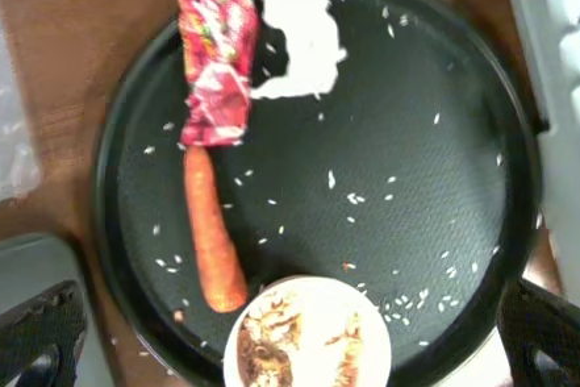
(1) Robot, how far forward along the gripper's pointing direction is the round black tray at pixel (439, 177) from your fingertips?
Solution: Approx. 25.1 cm.
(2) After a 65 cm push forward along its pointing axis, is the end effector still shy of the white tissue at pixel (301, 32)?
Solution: no
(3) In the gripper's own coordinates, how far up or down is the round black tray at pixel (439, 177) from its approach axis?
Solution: Move 11.0 cm down.
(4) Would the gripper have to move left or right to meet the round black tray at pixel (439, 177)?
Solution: Going by the photo, right.
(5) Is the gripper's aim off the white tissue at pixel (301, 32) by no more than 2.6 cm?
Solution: yes
